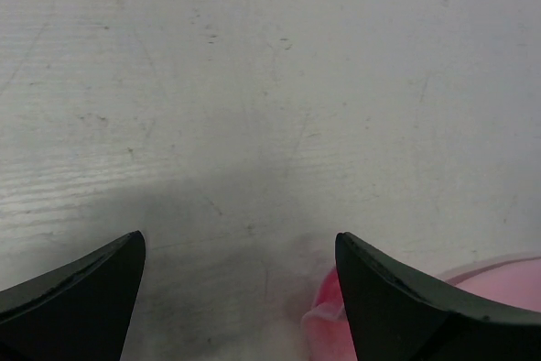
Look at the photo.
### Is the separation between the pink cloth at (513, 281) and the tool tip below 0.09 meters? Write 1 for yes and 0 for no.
0

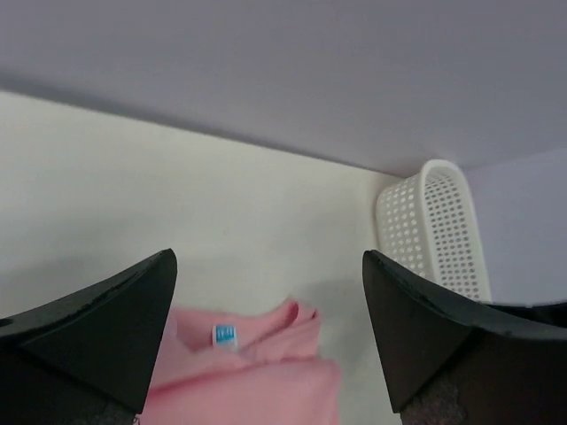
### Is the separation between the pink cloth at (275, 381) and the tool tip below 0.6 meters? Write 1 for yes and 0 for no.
1

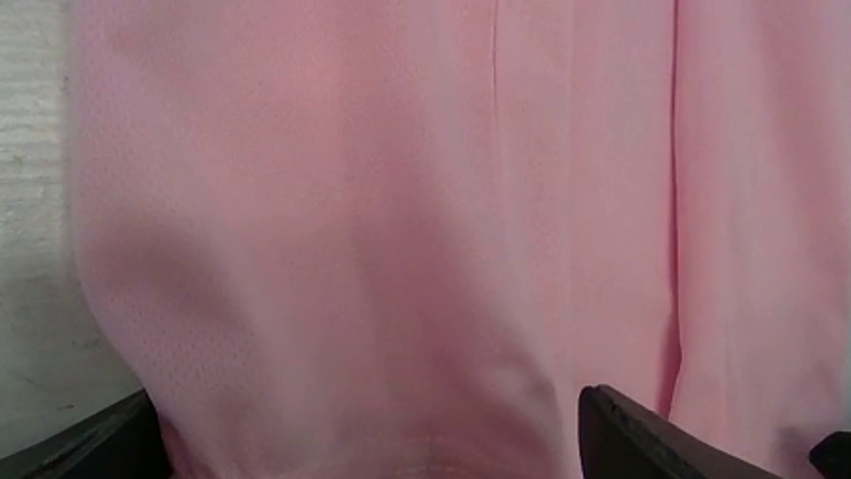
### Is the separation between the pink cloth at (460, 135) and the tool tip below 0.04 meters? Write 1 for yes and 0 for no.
0

